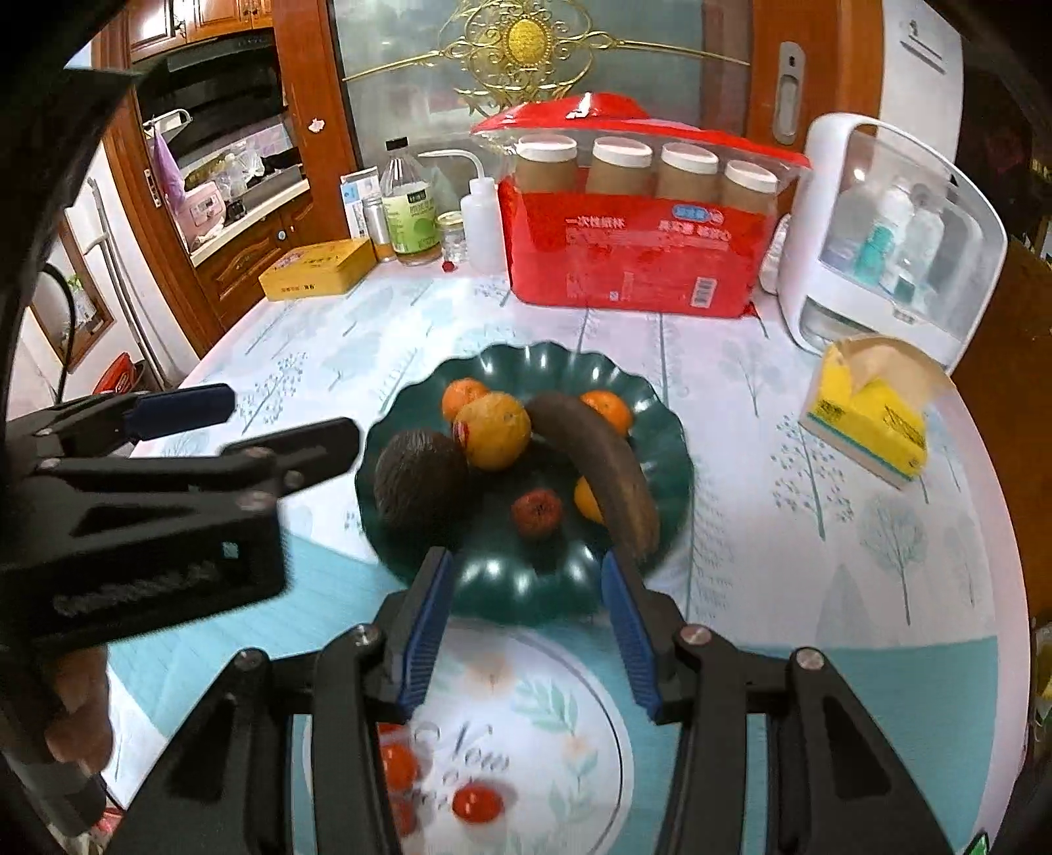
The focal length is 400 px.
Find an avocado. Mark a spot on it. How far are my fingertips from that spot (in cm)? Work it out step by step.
Where the fingertips would meet: at (531, 563), depth ≈ 12.9 cm
Avocado: at (421, 470), depth ≈ 24.1 cm
Forward = object depth - fingertip depth = 24.1 - 12.9 = 11.2 cm
Right of the fingertips ≈ -6.6 cm
Down from the fingertips ≈ -2.5 cm
Distance = √(forward² + right² + down²) = √(11.2² + (-6.6)² + (-2.5)²) = 13.2 cm
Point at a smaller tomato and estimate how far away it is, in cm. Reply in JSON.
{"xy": [400, 761], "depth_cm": 16.5}
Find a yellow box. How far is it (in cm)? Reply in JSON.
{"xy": [330, 268], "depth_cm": 47.4}
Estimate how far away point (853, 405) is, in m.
0.262
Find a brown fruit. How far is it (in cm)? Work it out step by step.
Position in the image: (534, 512)
Edge pixels: (515, 525), (561, 502)
Apparent size = √((561 - 515)² + (525 - 502)²) = 51 px
True size ≈ 3.2 cm
Distance from the camera = focal length · true size / apparent size = 400 · 3.2 / 51 = 25.1 cm
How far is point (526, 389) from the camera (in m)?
0.345
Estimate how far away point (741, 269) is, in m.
0.351
